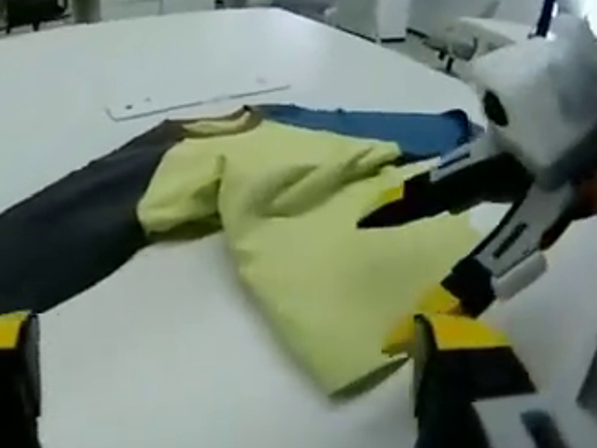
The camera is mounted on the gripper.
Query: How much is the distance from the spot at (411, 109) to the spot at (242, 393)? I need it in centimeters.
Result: around 54.6 centimetres
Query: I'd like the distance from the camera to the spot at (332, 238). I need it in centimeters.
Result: around 34.6 centimetres
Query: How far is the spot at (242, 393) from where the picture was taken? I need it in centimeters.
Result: around 22.6 centimetres
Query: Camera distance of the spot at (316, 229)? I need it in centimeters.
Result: around 35.1 centimetres
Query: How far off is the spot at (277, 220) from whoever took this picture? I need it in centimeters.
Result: around 34.9 centimetres
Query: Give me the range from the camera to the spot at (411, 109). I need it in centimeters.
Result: around 62.6 centimetres
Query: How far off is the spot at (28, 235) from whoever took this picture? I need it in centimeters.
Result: around 27.6 centimetres
